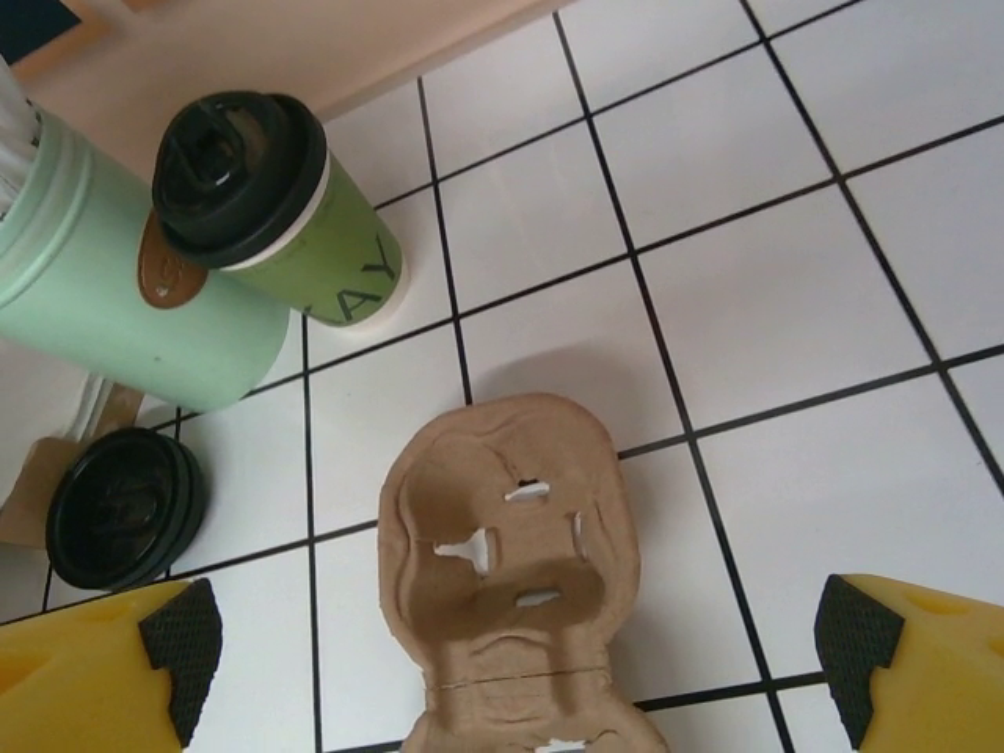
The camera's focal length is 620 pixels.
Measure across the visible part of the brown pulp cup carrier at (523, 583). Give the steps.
Actual size ≈ 10.2 cm
Endpoints: (380, 603), (639, 567)
Apparent size = sqrt((639 - 380)^2 + (603 - 567)^2) = 261 px
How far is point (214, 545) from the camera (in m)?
0.348
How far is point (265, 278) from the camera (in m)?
0.288
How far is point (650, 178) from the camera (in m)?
0.326
